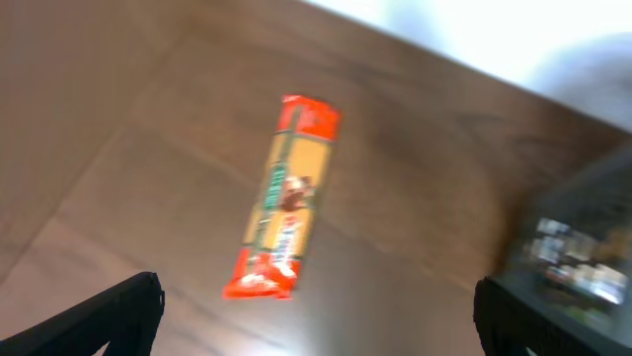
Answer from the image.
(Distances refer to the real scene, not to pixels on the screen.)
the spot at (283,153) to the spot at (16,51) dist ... 0.34 metres.
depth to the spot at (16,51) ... 0.36 metres.
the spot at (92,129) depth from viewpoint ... 0.50 metres.
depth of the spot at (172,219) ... 0.50 metres.
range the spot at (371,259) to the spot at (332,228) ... 0.07 metres.
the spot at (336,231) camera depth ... 0.49 metres.
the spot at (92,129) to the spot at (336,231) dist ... 0.41 metres.
